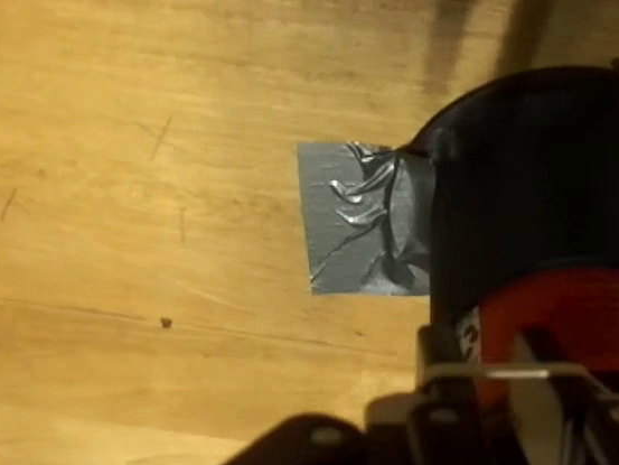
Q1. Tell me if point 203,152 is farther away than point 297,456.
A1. yes

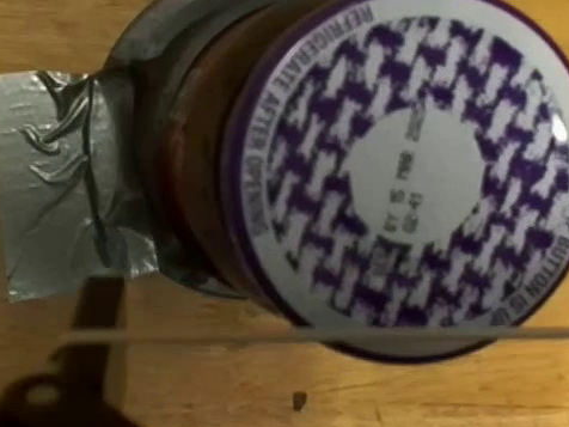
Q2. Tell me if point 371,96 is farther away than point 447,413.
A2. no

